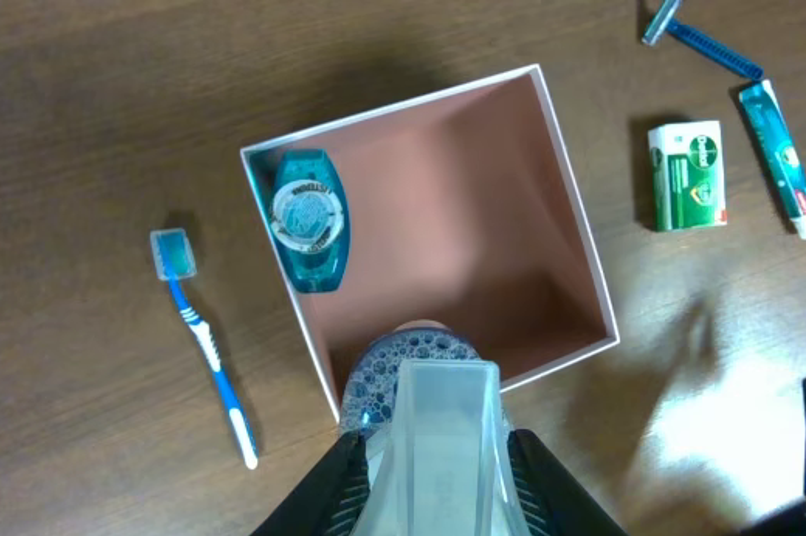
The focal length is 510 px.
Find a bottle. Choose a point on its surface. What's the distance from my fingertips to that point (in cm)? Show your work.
Where the fingertips would meet: at (438, 457), depth ≈ 9.5 cm
Bottle: at (309, 225), depth ≈ 21.5 cm
Ahead = object depth - fingertip depth = 21.5 - 9.5 = 12.0 cm
Right of the fingertips ≈ -5.6 cm
Down from the fingertips ≈ -5.7 cm
Total distance = sqrt(ahead^2 + right^2 + down^2) = sqrt(12.0^2 + (-5.6)^2 + (-5.7)^2) = 14.4 cm
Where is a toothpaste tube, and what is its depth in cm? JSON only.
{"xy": [760, 106], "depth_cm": 44.0}
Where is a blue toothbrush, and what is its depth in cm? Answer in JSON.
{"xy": [171, 245], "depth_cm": 35.9}
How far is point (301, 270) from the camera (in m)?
0.257
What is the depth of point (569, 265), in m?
0.375
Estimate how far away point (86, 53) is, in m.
0.352
